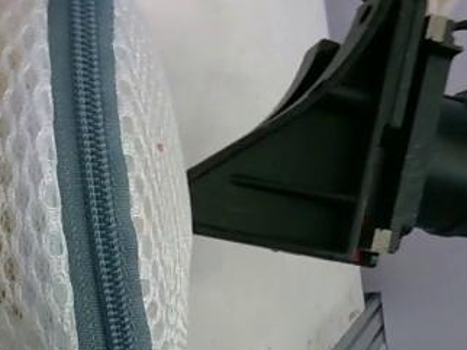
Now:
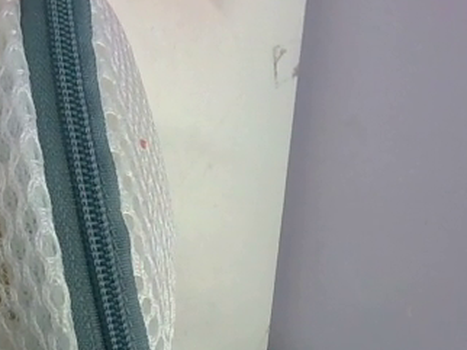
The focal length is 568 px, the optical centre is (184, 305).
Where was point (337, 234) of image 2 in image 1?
hidden
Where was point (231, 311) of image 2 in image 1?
hidden
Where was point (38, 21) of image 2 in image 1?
moved
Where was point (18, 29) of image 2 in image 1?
moved
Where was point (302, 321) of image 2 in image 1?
hidden
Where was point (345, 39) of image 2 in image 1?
out of view
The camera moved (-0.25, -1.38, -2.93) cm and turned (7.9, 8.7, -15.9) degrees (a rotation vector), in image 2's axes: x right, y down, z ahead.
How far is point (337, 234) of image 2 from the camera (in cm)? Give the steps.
Match in image 1: hidden, so can't triangulate
Depth by eye ≈ 75.6 cm
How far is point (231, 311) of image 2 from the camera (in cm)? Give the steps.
Match in image 1: hidden, so can't triangulate
Depth by eye ≈ 61.0 cm
